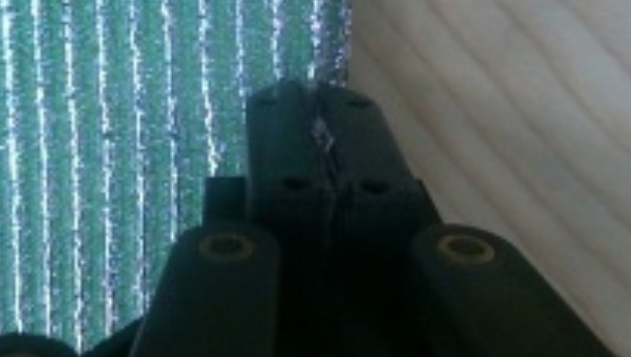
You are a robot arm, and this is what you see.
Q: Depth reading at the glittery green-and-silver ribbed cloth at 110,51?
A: 11.1 cm
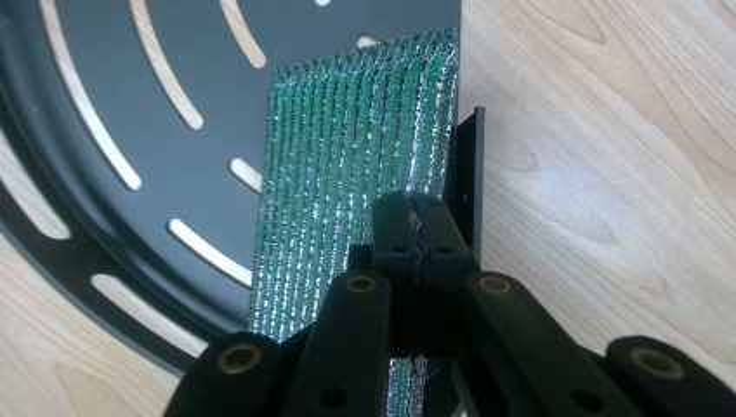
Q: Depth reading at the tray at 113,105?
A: 17.2 cm
